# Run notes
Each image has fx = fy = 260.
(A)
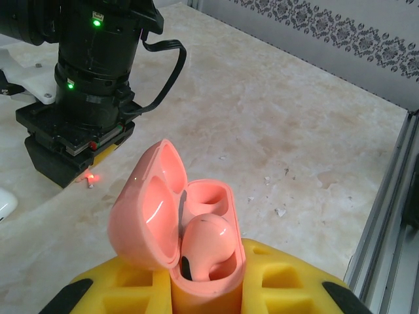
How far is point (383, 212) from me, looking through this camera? Around 37.7 centimetres.
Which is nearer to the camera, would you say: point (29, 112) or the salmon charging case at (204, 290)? The salmon charging case at (204, 290).
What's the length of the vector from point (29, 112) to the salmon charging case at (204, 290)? Around 22.9 centimetres.
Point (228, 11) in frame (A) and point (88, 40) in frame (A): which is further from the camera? Point (228, 11) in frame (A).
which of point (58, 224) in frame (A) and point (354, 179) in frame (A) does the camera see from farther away Point (354, 179) in frame (A).
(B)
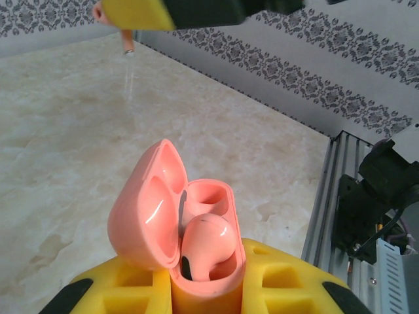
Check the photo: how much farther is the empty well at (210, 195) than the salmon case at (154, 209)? Around 3.8 centimetres.
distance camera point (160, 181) Around 8.1 centimetres.
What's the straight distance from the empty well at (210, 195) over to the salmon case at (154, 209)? Around 4.1 centimetres.
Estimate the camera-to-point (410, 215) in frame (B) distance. Around 52.6 centimetres.
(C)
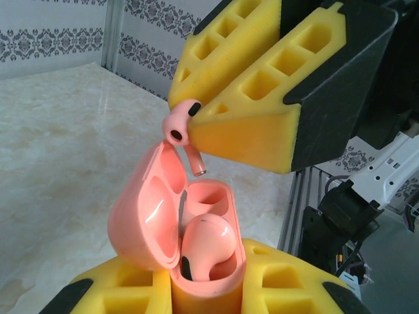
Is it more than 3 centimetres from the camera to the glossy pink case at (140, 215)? Yes.
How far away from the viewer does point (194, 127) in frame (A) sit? Around 43.3 centimetres.
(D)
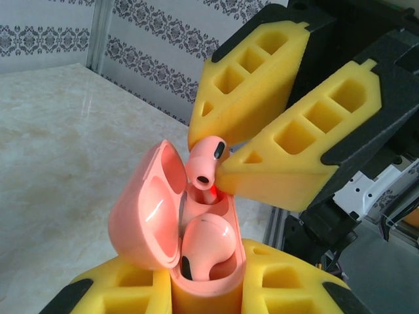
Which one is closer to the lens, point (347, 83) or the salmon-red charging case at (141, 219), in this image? The salmon-red charging case at (141, 219).
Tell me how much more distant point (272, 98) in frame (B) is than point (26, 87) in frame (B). Around 26.9 centimetres.
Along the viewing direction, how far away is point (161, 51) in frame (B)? Around 86.5 centimetres.
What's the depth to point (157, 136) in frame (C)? Around 61.8 centimetres.
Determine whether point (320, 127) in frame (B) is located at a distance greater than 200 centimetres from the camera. No.
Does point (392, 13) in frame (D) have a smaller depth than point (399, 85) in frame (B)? Yes.
